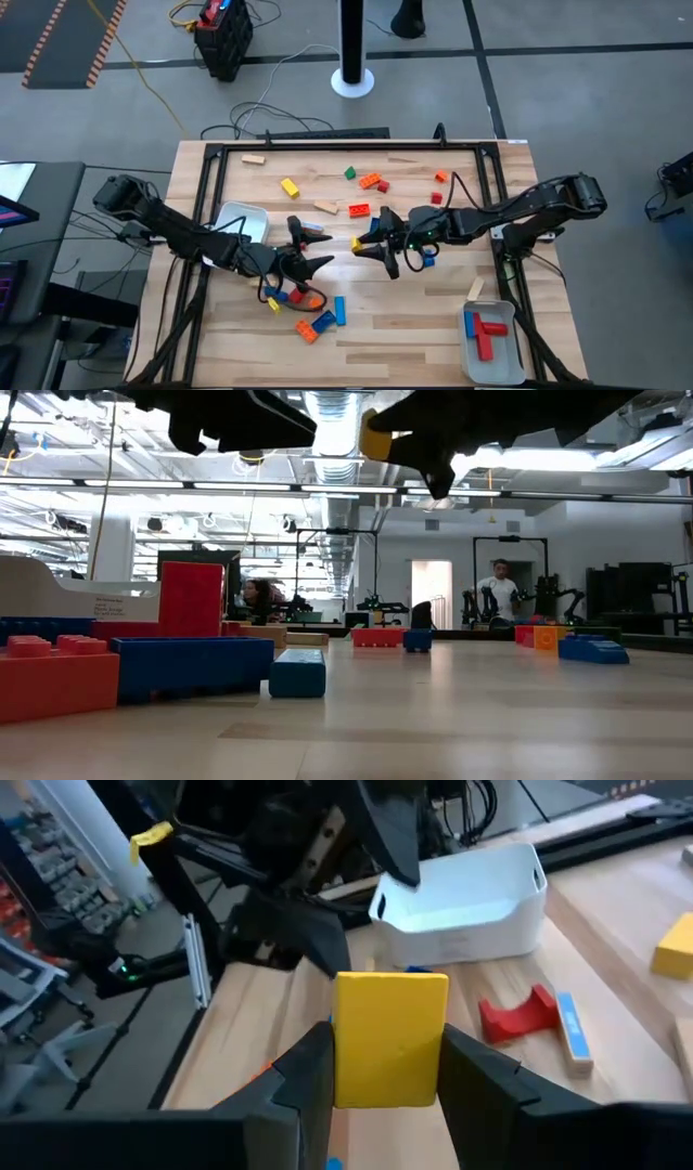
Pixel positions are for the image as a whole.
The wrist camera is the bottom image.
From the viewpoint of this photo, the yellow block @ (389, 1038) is 9 cm away.
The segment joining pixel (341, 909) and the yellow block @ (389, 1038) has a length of 49 cm.
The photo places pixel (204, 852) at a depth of 50 cm.
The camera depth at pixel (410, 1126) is 29 cm.
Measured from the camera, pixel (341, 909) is 56 cm away.
